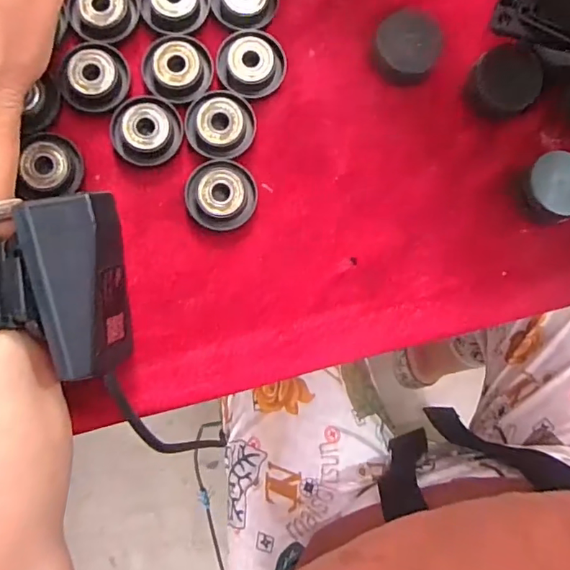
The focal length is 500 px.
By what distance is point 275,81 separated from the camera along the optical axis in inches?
9.73

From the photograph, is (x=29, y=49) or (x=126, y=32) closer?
(x=29, y=49)

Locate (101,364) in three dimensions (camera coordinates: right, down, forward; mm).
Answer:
(-73, 32, 198)

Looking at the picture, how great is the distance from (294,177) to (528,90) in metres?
0.123

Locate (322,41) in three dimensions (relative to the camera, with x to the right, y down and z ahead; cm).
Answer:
(1.9, -12.3, 25.4)

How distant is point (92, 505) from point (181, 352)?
84.4 centimetres

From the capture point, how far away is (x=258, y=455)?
371 millimetres

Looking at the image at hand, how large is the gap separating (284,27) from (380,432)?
0.310 meters

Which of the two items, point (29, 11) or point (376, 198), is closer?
point (29, 11)

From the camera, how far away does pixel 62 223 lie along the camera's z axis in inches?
7.19

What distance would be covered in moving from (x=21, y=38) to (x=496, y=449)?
389mm

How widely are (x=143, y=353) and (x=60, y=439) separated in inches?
1.95

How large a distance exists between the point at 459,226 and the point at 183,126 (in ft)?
0.470

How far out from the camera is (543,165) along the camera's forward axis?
0.240 m

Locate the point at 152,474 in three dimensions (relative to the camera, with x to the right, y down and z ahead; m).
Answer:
(-0.250, 0.359, 0.939)

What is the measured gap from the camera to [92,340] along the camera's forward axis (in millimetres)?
191

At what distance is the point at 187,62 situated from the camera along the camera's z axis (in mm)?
239

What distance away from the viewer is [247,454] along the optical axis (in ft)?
1.237

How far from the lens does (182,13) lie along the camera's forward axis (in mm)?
244

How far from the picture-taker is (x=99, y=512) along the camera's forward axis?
3.039 ft
